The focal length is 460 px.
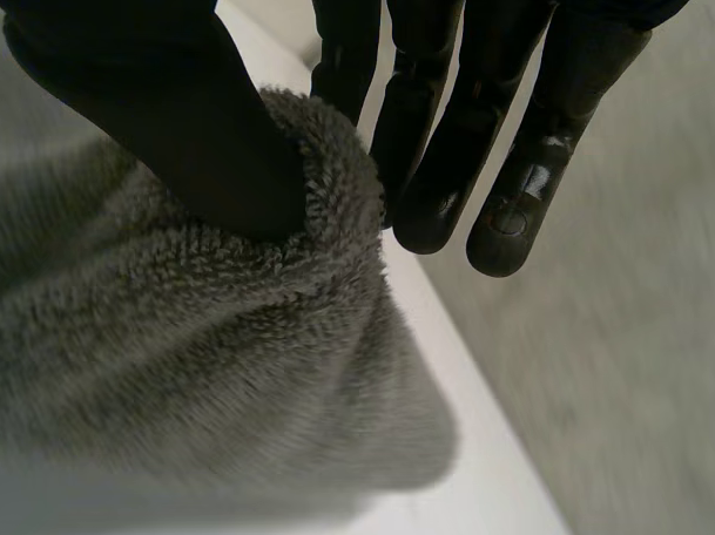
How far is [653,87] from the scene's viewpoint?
588 mm

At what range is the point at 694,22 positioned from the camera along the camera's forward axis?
22.23 inches

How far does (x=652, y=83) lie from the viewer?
1.933 feet

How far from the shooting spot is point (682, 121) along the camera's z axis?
0.57m

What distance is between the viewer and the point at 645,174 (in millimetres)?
592

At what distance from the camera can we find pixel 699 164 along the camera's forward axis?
1.831 feet
